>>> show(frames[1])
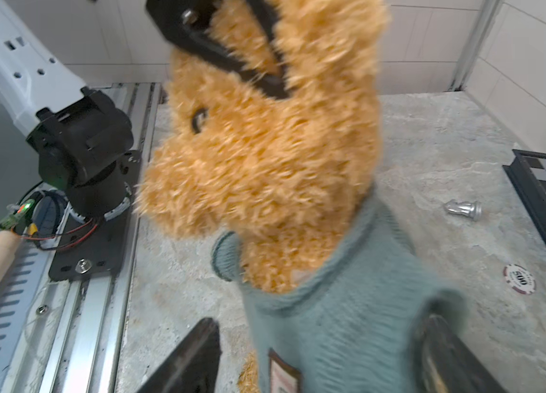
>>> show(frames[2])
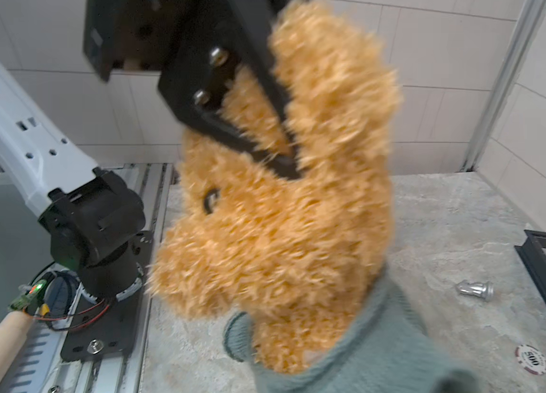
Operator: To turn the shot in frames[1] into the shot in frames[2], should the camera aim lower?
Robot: No.
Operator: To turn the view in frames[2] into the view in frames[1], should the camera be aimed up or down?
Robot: Down.
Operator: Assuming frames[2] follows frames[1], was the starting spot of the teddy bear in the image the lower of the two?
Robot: No.
